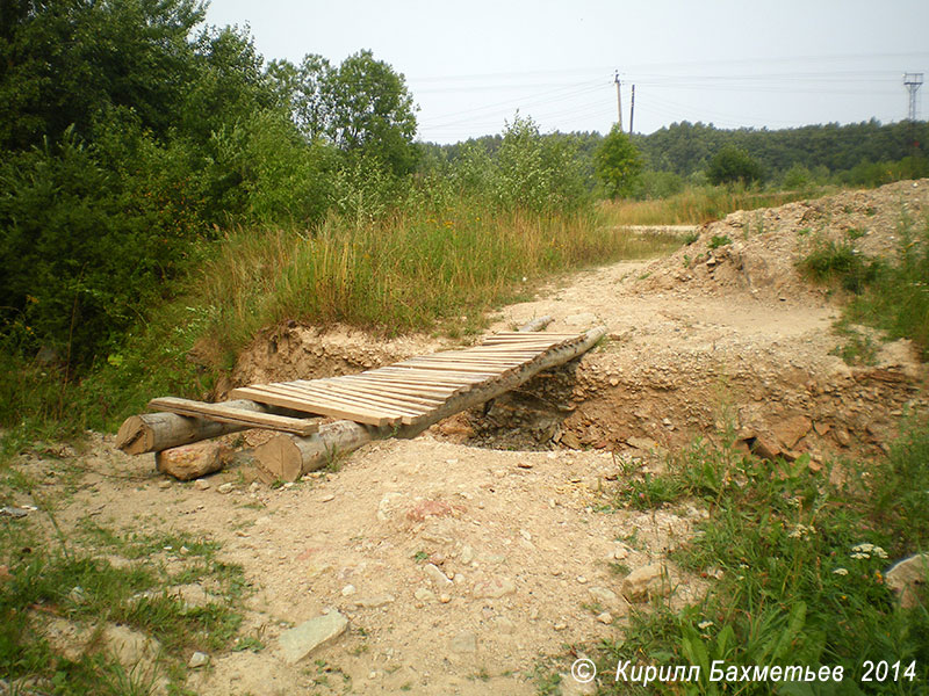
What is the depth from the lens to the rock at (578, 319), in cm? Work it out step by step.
Opposite edges: (564, 320), (596, 318)
Actual size across the view ≈ 33.1 cm
Apparent size = √((596 − 564)² + (320 − 318)²) = 32 px
Focal length ≈ 550 px
Depth = focal length × actual size / apparent size = 550 × 33.1 / 32 = 568.9 cm
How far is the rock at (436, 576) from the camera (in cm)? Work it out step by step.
Opposite edges: (425, 564), (447, 586)
Actual size across the view ≈ 12.2 cm
Apparent size = √((447 − 425)² + (586 − 564)²) = 31 px
Depth = focal length × actual size / apparent size = 550 × 12.2 / 31 = 216.5 cm
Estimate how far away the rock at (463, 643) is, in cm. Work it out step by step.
Opposite edges: (450, 643), (477, 643)
Actual size across the view ≈ 9.0 cm
Apparent size = 477 − 450 = 27 px
Depth = focal length × actual size / apparent size = 550 × 9.0 / 27 = 183.3 cm
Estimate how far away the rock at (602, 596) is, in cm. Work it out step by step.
Opposite edges: (588, 588), (618, 604)
Actual size across the view ≈ 12.6 cm
Apparent size = √((618 − 588)² + (604 − 588)²) = 34 px
Depth = focal length × actual size / apparent size = 550 × 12.6 / 34 = 203.8 cm
